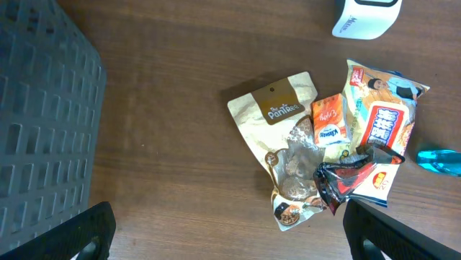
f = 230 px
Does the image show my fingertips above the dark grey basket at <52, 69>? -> No.
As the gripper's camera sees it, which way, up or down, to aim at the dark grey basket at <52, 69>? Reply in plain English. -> It's up.
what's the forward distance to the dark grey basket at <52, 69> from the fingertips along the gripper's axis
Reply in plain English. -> Estimated 7.2 inches.
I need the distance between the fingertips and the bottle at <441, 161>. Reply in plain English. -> Something like 17.0 inches.
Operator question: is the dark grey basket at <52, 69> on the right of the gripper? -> no
